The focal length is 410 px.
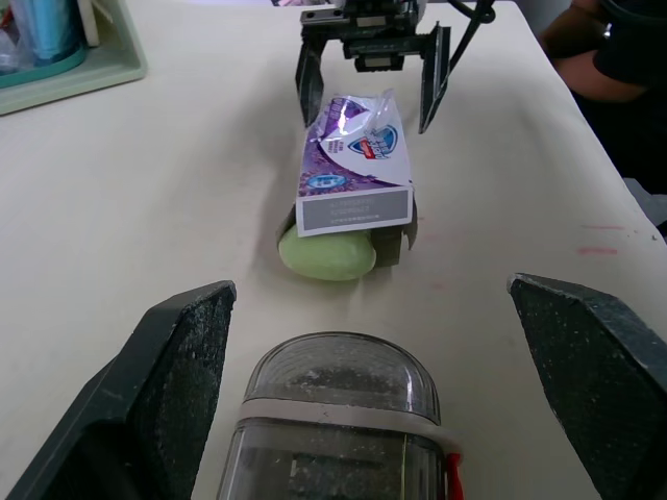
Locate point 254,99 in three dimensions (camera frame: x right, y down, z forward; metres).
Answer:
(-0.072, -0.136, 0.355)

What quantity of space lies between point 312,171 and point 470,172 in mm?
114

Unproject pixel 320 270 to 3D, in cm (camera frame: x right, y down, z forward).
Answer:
(-0.8, 0.7, 19.4)

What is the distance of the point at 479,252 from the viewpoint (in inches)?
8.46

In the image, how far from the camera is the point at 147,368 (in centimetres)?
6.2

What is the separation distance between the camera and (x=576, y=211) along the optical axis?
0.237 m

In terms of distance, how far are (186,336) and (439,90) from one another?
23.3cm

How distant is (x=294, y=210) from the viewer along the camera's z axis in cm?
20.6

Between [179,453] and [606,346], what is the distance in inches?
2.88

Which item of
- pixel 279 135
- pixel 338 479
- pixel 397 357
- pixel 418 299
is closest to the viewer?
pixel 338 479

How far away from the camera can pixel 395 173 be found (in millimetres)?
203

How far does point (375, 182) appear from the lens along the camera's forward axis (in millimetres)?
200

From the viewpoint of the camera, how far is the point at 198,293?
87 millimetres

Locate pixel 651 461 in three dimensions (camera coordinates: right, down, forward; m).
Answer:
(0.046, 0.030, 0.060)

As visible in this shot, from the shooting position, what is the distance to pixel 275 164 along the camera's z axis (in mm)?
283

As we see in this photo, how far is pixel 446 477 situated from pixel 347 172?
141 mm

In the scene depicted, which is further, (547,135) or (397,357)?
(547,135)

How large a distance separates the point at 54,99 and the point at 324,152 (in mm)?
326

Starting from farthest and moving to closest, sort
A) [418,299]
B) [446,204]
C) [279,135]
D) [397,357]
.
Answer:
[279,135]
[446,204]
[418,299]
[397,357]

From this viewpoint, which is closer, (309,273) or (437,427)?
(437,427)

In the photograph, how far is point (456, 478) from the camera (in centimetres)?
11.7

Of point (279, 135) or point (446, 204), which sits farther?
point (279, 135)
